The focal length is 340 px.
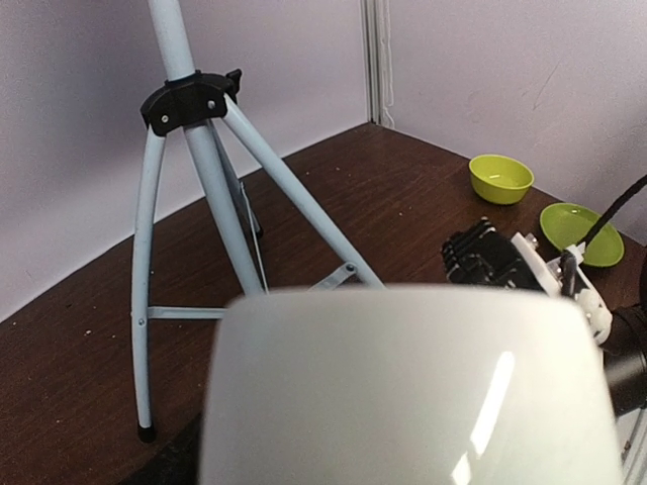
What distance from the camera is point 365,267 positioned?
26.5cm

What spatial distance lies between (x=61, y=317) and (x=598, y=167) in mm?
970

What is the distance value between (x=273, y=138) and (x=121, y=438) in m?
0.622

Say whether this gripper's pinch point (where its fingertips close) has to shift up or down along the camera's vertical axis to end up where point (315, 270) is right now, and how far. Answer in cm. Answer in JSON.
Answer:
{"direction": "up", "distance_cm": 2.9}

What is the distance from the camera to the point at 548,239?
452 mm

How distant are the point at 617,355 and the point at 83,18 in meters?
0.714

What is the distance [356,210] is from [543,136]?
0.408 meters

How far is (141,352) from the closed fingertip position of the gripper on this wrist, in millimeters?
222

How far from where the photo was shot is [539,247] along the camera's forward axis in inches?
17.51

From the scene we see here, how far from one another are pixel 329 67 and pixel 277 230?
439 mm

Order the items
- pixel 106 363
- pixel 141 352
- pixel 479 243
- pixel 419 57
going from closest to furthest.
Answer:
pixel 479 243 → pixel 141 352 → pixel 106 363 → pixel 419 57

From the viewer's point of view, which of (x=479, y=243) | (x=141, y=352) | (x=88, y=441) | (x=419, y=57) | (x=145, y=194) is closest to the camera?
(x=479, y=243)

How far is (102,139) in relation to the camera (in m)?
0.471

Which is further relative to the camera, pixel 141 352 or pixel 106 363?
pixel 106 363

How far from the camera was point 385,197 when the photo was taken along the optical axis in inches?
22.28

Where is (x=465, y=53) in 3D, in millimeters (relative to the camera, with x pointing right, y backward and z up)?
(278, -590, 416)

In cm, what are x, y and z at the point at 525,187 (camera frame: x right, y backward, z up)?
(30.5, -47.4, 10.3)

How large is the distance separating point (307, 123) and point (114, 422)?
2.260 feet

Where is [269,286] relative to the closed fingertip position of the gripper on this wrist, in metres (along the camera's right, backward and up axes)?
(-0.084, -0.348, 0.009)

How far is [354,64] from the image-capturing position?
748 mm

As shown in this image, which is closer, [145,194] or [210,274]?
[145,194]

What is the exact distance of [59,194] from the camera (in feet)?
1.492

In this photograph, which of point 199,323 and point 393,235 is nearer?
point 199,323

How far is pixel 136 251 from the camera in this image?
216 millimetres

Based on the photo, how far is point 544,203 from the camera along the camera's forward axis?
1.708 ft

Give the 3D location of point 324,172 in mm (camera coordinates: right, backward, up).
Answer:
(-16, -649, 156)

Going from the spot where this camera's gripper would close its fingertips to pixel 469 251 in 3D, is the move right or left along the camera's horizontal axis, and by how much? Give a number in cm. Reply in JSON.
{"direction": "right", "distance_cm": 4.9}
